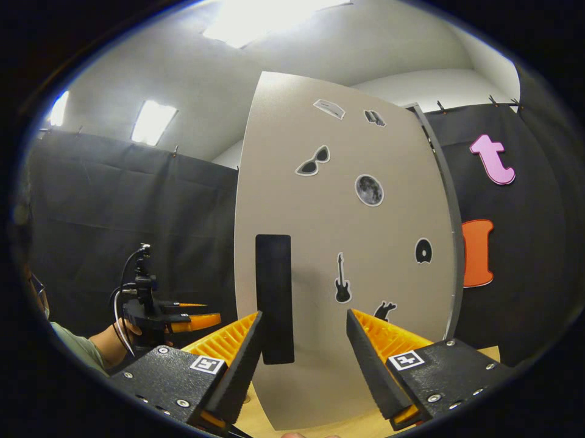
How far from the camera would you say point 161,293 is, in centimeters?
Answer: 103.4 cm
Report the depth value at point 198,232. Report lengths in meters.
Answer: 1.254 m
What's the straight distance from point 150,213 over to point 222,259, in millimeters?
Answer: 682 mm
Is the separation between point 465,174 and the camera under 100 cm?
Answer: Yes
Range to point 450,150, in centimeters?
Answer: 63.1 cm
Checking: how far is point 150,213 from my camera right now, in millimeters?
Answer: 1152 mm
